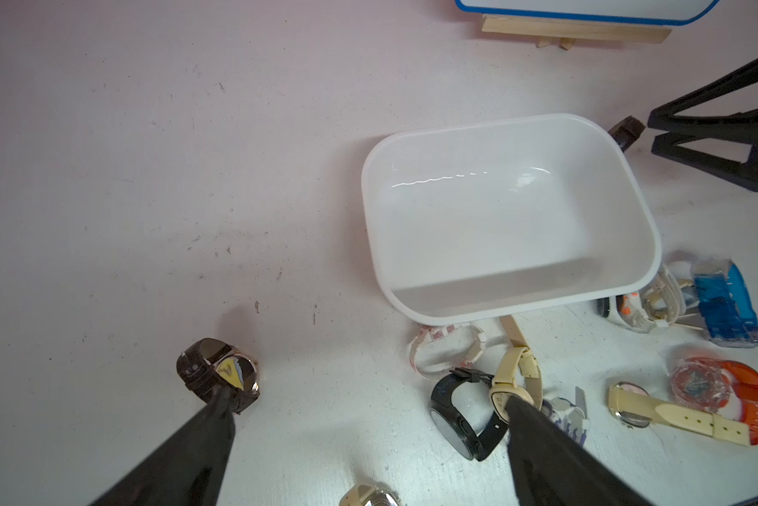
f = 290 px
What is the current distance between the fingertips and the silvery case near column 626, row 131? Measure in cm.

The silvery case near column 626, row 131 is 37cm away.

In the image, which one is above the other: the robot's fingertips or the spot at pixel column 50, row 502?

In the image, the robot's fingertips are above the spot at pixel column 50, row 502.

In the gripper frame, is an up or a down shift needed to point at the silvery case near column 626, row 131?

Move the gripper up.

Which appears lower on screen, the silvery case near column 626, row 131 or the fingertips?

In the photo, the fingertips appear lower than the silvery case near column 626, row 131.

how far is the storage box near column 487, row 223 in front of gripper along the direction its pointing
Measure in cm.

About 23cm, forward only.

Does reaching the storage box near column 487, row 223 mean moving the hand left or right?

Going by the photo, right.

